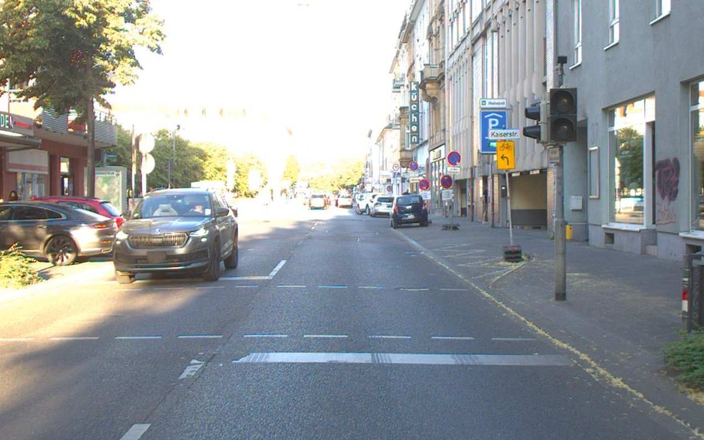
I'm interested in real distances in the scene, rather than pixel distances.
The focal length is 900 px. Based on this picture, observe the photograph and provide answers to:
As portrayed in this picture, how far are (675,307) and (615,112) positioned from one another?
1177 centimetres

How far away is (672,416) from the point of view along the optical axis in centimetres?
636

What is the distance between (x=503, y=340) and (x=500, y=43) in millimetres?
28170

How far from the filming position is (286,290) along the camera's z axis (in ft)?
48.0

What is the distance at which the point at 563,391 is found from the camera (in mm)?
7207

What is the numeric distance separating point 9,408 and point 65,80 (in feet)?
74.0

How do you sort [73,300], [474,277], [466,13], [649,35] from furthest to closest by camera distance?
[466,13] > [649,35] > [474,277] > [73,300]

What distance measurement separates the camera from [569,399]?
22.7 feet

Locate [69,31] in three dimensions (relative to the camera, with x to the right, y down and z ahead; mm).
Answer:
(-8055, -5111, 25717)

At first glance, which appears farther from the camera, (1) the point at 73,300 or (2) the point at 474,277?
(2) the point at 474,277

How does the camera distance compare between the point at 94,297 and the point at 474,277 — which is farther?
the point at 474,277

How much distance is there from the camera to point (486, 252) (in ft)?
77.6

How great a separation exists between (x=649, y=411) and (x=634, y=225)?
14.4 meters

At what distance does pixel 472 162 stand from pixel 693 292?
3747cm

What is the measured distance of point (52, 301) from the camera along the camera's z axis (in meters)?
13.8

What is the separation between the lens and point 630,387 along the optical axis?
7.31m

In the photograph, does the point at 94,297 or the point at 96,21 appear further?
the point at 96,21

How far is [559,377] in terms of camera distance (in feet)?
25.6

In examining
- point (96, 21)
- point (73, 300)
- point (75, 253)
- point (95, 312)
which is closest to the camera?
point (95, 312)

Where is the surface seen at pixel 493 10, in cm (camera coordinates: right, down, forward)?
(602, -849, 3781)

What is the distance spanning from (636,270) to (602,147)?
683 cm

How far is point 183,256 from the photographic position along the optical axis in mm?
16332

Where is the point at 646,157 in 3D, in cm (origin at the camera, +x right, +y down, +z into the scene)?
(638, -129, 1927)
